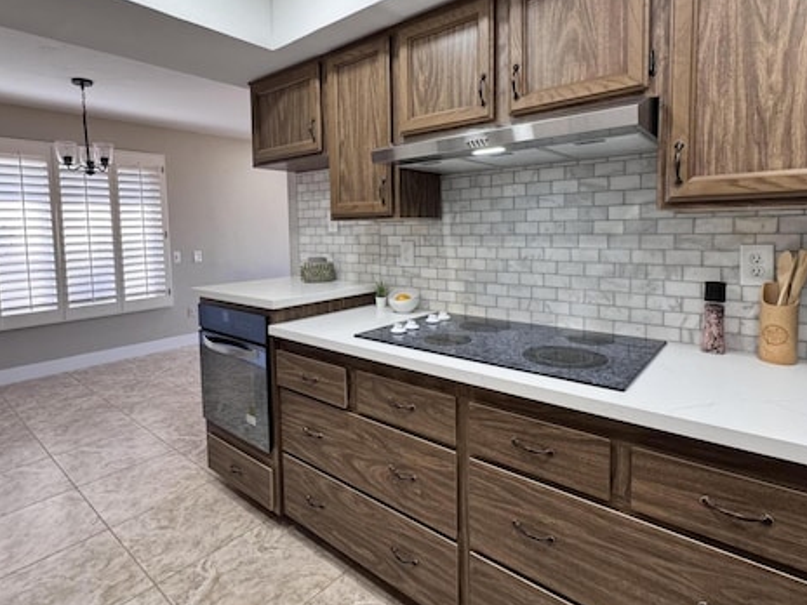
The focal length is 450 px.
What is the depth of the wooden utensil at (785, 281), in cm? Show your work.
Edges: (787, 250), (782, 305)
Real span ≈ 16.3 cm
Apparent span = √((787 - 782)² + (305 - 250)²) = 55 px
Distance from the camera = focal length · real span / apparent span = 450 · 16.3 / 55 = 133.4 cm
